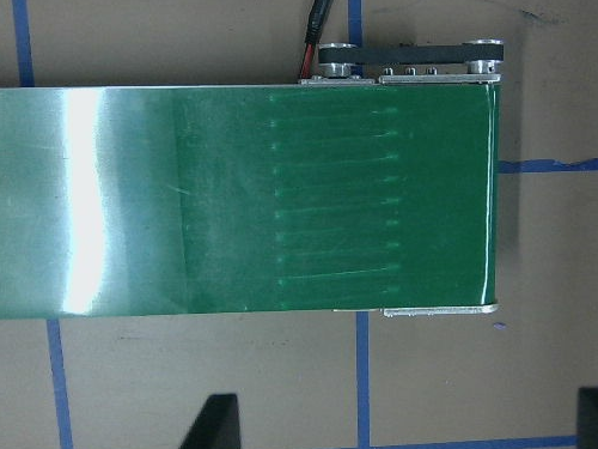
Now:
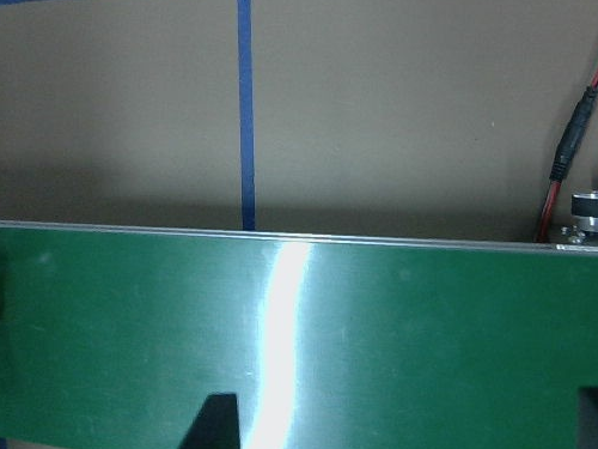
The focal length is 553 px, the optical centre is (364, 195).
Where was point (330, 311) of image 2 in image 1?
[110, 153]
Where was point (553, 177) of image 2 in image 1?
[308, 41]
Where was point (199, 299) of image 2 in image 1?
out of view
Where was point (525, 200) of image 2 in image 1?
[287, 62]
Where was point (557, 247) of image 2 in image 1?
[301, 82]
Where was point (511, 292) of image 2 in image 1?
[267, 122]
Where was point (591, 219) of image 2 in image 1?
[333, 65]
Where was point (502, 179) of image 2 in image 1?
[267, 43]
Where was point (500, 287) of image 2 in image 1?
[258, 118]
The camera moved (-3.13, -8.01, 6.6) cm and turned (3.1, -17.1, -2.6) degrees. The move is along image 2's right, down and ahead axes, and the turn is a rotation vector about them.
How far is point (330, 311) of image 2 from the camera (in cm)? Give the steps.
Match in image 1: (110, 153)
Lens distortion: small
With the camera's turn undone = (110, 153) rotated by (-3.1, 17.1, 2.6) degrees = (292, 179)
Parallax in y = 179 - 311 = -132 px
Pixels from centre = 179 - 195 = -16 px
Depth = (focal length * move down - pixels from centre * move ahead) / parallax = (553 * (-8.01) - (-16) * 6.6) / (-132) = (-4429.53 - (-105.6)) / (-132) = -4323.93 / (-132) = 32.8 cm
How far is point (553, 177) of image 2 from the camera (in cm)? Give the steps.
Match in image 1: (308, 41)
Lens distortion: small
With the camera's turn undone = (308, 41) rotated by (-3.1, 17.1, 2.6) degrees = (481, 72)
Parallax in y = 72 - 177 = -105 px
Pixels from centre = 72 - 195 = -123 px
Depth = (focal length * move down - pixels from centre * move ahead) / parallax = (553 * (-8.01) - (-123) * 6.6) / (-105) = (-4429.53 - (-811.8)) / (-105) = -3617.73 / (-105) = 34.5 cm
